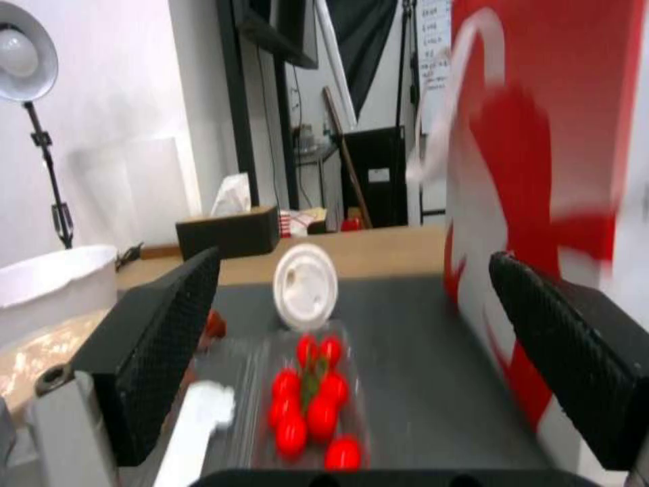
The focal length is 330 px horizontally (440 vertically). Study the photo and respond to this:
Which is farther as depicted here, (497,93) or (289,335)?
(289,335)

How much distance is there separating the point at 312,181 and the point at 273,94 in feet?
1.90

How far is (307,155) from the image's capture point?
1.86 meters

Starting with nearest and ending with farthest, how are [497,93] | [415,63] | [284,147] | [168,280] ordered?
[168,280] → [497,93] → [284,147] → [415,63]

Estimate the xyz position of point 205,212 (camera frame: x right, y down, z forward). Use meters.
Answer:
(-0.328, -0.064, 0.899)

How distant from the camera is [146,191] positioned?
2.804ft

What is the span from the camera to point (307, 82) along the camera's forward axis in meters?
2.66

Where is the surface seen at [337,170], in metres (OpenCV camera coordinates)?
(0.105, -0.435, 2.641)

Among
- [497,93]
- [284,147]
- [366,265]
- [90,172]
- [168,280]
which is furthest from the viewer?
[284,147]

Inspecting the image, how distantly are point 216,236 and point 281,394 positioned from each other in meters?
0.51

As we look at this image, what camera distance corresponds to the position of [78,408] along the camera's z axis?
0.212 feet

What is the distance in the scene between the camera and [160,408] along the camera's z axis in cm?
8.6

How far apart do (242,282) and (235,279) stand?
27mm

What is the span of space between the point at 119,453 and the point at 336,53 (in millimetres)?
1291

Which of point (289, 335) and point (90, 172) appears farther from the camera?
point (90, 172)

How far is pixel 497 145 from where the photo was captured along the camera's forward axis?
0.28m

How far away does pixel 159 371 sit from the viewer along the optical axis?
0.279 feet

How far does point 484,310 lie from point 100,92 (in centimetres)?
96.7

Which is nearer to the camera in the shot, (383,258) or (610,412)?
(610,412)

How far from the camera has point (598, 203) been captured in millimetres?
194

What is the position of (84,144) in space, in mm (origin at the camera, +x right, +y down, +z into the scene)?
(-656, -202, 888)

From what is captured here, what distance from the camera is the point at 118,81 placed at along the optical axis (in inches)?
32.74

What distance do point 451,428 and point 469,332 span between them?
0.14m
